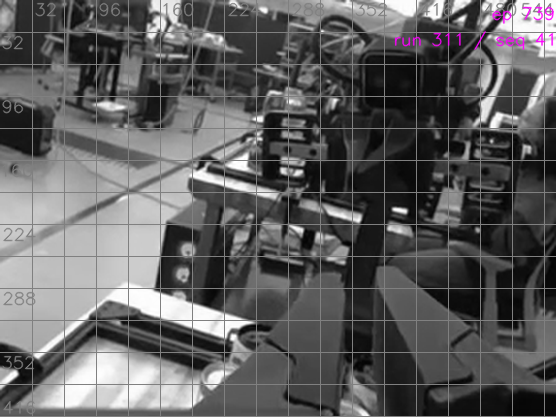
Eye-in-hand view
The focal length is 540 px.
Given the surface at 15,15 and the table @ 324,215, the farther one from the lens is the surface at 15,15.
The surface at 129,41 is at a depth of 18.4 ft.
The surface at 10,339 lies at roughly 7.3 ft from the camera.
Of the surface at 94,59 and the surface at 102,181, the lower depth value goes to the surface at 102,181.
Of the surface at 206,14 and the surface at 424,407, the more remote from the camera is the surface at 206,14.
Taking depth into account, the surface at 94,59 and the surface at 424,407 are 20.6 ft apart.
